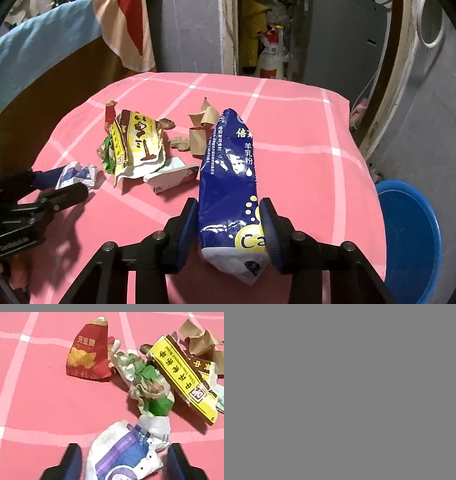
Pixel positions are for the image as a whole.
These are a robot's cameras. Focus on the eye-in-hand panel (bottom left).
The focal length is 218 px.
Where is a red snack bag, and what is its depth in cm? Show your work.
Location: (89, 356)
Edges: (88, 379), (91, 320)
Span in pixels = sqrt((91 - 88)^2 + (379 - 320)^2) = 59 px
Physical span: about 4.7 cm
Depth = focal length * physical span / span in pixels = 218 * 4.7 / 59 = 17.4 cm
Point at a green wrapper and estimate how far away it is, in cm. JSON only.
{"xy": [149, 385], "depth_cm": 14.4}
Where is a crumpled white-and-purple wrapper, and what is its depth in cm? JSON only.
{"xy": [124, 467], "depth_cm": 10.4}
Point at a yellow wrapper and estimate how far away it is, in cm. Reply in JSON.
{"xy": [187, 381], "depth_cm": 14.7}
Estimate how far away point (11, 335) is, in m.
0.186
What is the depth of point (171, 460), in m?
0.109
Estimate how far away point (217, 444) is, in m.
0.144
